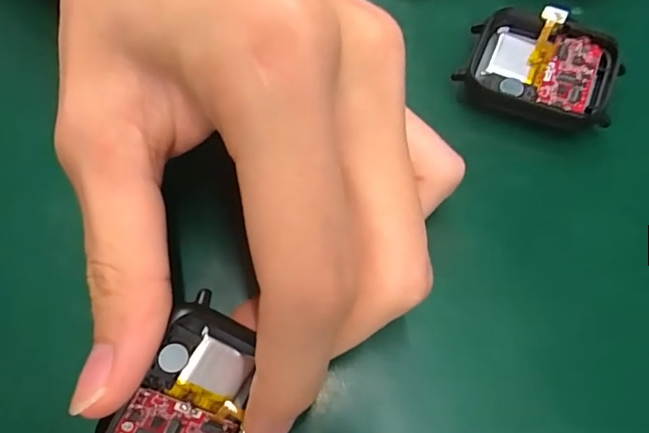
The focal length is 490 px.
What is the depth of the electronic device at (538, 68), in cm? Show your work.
Edge pixels: (453, 73), (623, 73)
Actual size ≈ 5.5 cm
Apparent size = 623 - 453 = 170 px
Distance from the camera = focal length * actual size / apparent size = 490 * 5.5 / 170 = 15.9 cm
